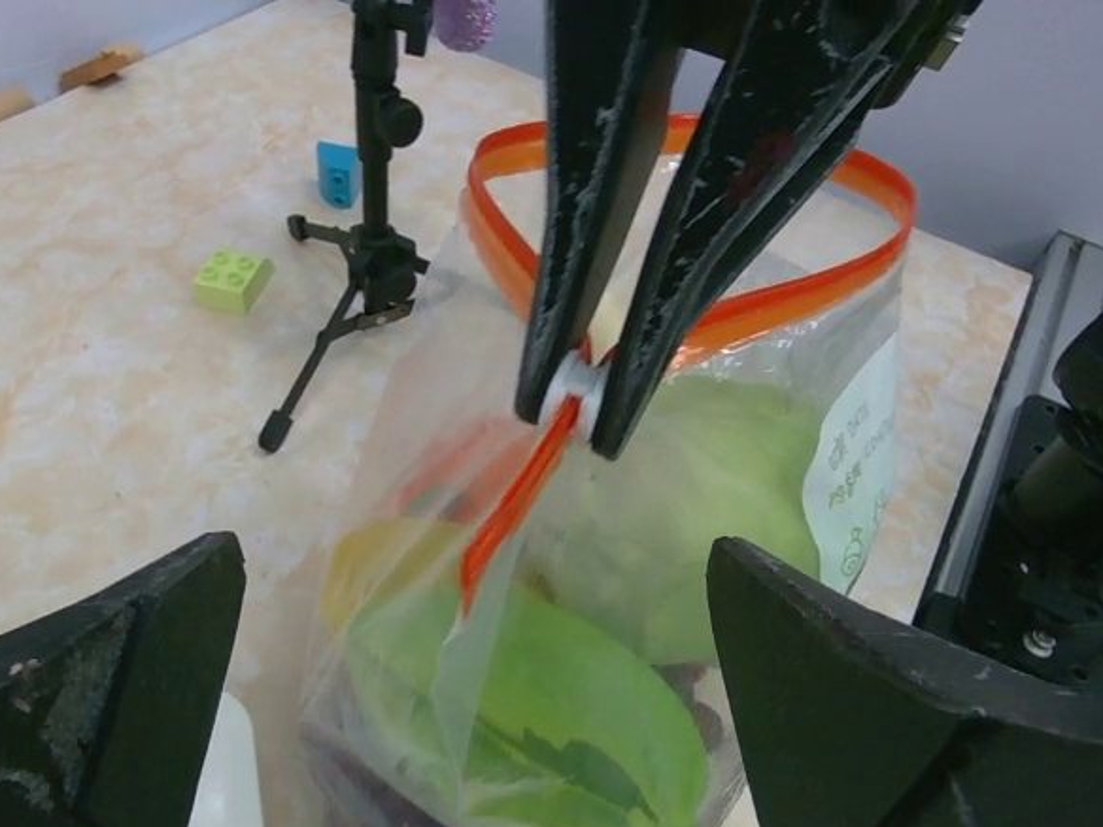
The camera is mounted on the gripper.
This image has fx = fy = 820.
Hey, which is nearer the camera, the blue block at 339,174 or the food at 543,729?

The food.

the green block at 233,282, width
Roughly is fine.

40 millimetres.

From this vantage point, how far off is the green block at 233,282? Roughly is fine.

490 millimetres.

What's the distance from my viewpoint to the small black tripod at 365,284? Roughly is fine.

451 millimetres.

